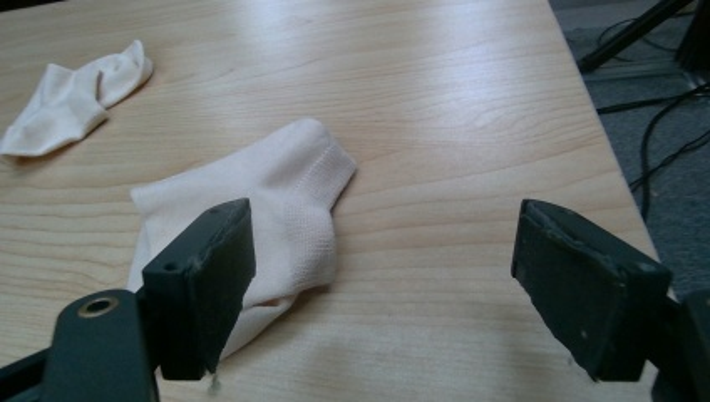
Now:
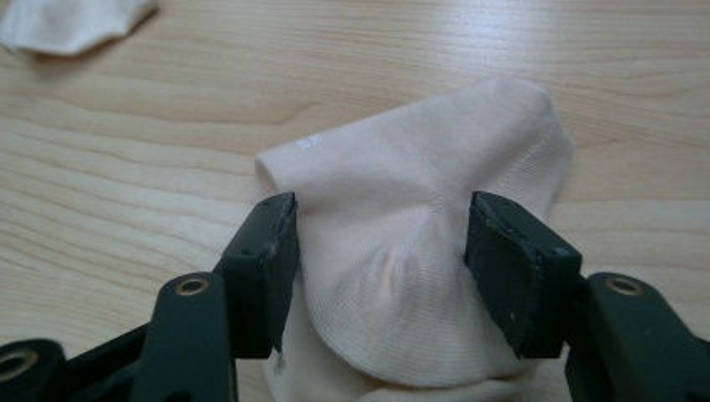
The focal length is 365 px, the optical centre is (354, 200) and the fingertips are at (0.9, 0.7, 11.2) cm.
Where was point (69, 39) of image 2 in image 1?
[40, 146]
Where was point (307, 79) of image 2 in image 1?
[195, 147]
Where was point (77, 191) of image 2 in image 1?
[25, 242]
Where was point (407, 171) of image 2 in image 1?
[235, 186]
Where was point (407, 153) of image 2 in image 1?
[237, 175]
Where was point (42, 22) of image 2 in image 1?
[22, 137]
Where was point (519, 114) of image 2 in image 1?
[306, 138]
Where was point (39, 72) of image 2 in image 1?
[18, 172]
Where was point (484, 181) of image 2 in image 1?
[285, 184]
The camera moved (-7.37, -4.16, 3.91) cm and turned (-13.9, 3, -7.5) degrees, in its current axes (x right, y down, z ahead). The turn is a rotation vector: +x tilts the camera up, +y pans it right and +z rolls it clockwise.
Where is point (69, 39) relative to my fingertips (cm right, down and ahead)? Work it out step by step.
Same point in image 1: (40, 146)
Lens distortion: small
Corrected for the turn = (40, 146) rotated by (13.9, -3, 7.5) degrees = (-7, -4)
Disparity in x = -7 - 69 = -76 px
Pixels from centre = -7 - 354 = -361 px
Depth = (focal length * move right - pixels from centre * move ahead) / disparity = (365 * (-7.37) - (-361) * 3.91) / (-76) = (-2690.05 - (-1411.51)) / (-76) = -1278.54 / (-76) = 16.8 cm
Right of the camera = (x - centre x) * depth / focal length = (69 - 354) * 16.8 / 365 = -13.1 cm
Down from the camera = (y - centre y) * depth / focal length = (39 - 200) * 16.8 / 365 = -7.4 cm
Offset = (right, down, depth) - fingertips = (-13.1, -7.4, 16.8) - (0.9, 0.7, 11.2) = (-14.0, -8.1, 5.6) cm
Would the fingertips close on that exact spot? no
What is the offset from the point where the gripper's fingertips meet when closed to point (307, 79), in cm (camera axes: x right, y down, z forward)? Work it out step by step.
Same point in image 1: (195, 147)
Lens distortion: small
Corrected for the turn = (195, 147) rotated by (13.9, -3, 7.5) degrees = (174, 24)
Disparity in x = 174 - 307 = -133 px
Pixels from centre = 174 - 354 = -180 px
Depth = (focal length * move right - pixels from centre * move ahead) / disparity = (365 * (-7.37) - (-180) * 3.91) / (-133) = (-2690.05 - (-703.8)) / (-133) = -1986.25 / (-133) = 14.9 cm
Right of the camera = (x - centre x) * depth / focal length = (307 - 354) * 14.9 / 365 = -1.9 cm
Down from the camera = (y - centre y) * depth / focal length = (79 - 200) * 14.9 / 365 = -4.9 cm
Offset = (right, down, depth) - fingertips = (-1.9, -4.9, 14.9) - (0.9, 0.7, 11.2) = (-2.8, -5.6, 3.7) cm
Would the fingertips close on that exact spot? no
